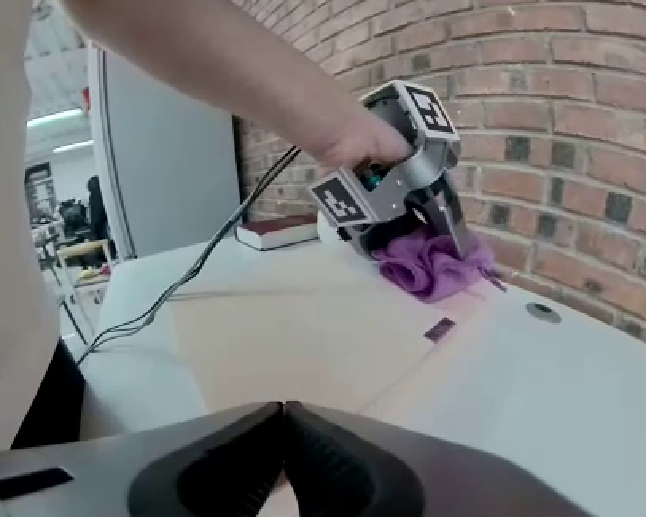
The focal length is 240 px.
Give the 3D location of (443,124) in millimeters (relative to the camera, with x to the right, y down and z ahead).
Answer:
(123, -134, 224)

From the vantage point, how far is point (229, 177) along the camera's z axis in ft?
3.46

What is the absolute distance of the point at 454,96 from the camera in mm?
422

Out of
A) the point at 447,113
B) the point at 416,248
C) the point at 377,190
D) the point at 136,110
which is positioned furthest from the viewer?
the point at 136,110

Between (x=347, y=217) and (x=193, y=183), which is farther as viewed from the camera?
(x=193, y=183)

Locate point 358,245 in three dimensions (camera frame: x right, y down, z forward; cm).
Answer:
(4.0, -1.4, 27.4)

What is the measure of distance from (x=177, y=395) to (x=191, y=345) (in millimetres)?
76

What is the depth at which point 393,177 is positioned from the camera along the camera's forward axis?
0.699 ft

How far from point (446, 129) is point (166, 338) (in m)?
0.40

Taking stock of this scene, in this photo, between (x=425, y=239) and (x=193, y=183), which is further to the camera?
(x=193, y=183)

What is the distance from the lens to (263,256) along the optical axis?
1.828ft

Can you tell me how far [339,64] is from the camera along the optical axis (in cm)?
59.1

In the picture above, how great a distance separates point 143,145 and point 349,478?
3.704 feet

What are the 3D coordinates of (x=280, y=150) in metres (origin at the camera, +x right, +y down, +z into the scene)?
(-0.153, -0.422, 0.892)

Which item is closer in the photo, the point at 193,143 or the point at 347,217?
the point at 347,217

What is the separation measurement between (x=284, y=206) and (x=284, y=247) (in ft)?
1.30

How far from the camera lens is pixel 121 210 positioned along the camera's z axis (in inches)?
29.76

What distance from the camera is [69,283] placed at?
1.11 metres

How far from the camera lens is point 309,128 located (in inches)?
7.61

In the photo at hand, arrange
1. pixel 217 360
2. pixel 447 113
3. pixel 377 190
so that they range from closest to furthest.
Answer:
pixel 377 190
pixel 217 360
pixel 447 113

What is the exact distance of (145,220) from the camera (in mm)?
829

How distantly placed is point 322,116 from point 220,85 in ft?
0.28

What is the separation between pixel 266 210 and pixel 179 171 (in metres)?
0.42
